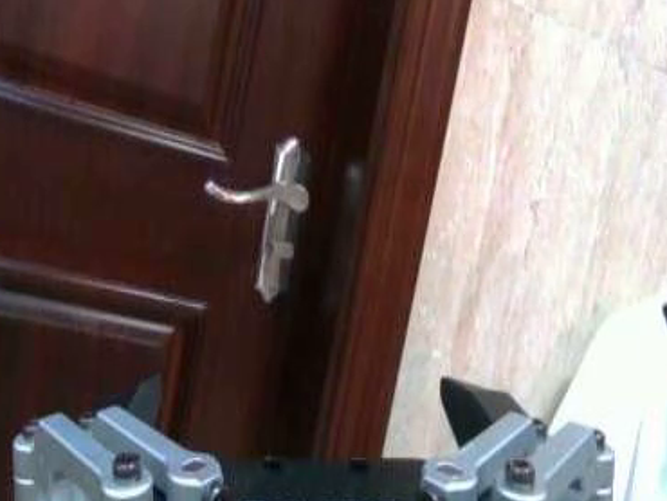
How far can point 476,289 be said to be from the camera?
27.32 inches

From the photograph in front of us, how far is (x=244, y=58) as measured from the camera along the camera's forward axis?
653 mm

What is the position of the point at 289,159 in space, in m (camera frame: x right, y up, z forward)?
(-0.053, 0.079, 0.682)

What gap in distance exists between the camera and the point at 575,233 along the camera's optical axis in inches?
28.92

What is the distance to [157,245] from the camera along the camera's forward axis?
2.104ft

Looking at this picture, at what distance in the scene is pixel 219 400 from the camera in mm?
689

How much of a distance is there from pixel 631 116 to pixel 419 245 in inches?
12.32

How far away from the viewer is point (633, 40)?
733 mm

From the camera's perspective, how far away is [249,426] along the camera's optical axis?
0.707 meters

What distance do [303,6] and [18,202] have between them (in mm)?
350

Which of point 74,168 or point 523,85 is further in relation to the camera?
point 523,85

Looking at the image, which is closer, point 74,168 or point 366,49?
point 74,168

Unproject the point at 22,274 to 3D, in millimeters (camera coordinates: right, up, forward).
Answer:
(-326, -20, 592)

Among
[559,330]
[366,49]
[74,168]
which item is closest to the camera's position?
[74,168]

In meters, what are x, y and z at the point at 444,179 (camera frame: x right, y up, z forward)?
(0.119, 0.059, 0.662)

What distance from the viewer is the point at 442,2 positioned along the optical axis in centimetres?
61.6

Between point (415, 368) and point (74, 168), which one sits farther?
point (415, 368)

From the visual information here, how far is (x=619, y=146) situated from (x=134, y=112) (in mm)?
569

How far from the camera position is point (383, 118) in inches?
24.80

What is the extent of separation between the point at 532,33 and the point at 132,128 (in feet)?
1.481

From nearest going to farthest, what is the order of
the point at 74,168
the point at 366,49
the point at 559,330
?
the point at 74,168 < the point at 366,49 < the point at 559,330

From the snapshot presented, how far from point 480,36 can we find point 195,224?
350 millimetres

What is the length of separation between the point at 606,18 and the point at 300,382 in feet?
1.567
